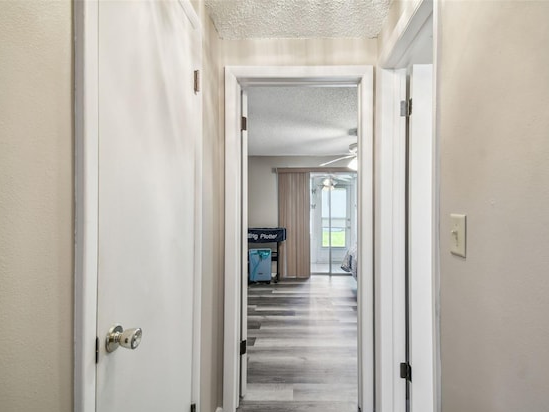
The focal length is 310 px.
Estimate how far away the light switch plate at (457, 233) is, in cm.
92.3
